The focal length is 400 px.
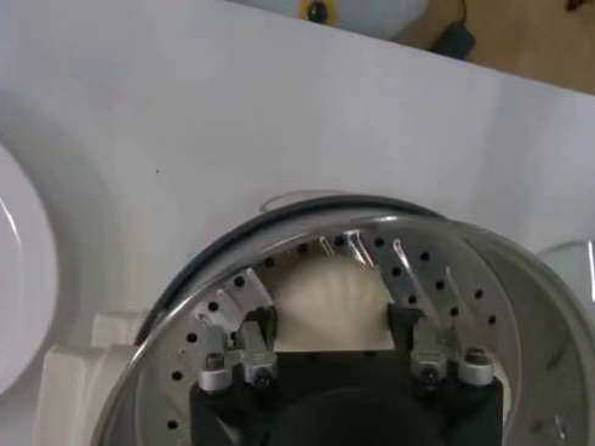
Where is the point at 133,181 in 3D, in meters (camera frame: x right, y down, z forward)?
(-0.150, -0.038, 0.379)

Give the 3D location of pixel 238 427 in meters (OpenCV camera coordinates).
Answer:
(-0.020, 0.068, 0.133)

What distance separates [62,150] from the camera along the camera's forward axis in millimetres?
367

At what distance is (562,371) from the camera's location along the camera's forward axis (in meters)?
0.255

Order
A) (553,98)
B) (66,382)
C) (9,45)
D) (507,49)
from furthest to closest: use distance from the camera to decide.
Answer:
1. (507,49)
2. (553,98)
3. (9,45)
4. (66,382)

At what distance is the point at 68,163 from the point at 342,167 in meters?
0.251

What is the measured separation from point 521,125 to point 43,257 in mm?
484

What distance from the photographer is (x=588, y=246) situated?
0.456 metres

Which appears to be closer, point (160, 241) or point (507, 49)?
point (160, 241)

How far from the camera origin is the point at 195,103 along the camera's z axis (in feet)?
1.226

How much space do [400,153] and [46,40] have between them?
13.05 inches

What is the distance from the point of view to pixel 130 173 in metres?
0.378

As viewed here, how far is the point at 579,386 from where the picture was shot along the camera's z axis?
0.248m

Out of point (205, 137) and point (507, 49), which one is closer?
point (205, 137)

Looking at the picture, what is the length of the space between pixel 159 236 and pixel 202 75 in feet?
0.510

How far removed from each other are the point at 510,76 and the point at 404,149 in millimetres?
138

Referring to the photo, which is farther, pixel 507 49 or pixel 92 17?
pixel 507 49

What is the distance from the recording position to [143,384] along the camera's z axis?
0.817 feet

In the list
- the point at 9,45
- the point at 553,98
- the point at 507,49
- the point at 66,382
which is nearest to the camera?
the point at 66,382

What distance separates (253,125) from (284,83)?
0.049 meters

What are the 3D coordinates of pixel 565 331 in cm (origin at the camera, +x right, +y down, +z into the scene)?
(17.4, 7.0, 24.4)

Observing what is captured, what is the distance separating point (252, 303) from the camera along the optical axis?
27.3 centimetres

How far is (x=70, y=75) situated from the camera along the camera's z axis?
1.172 ft
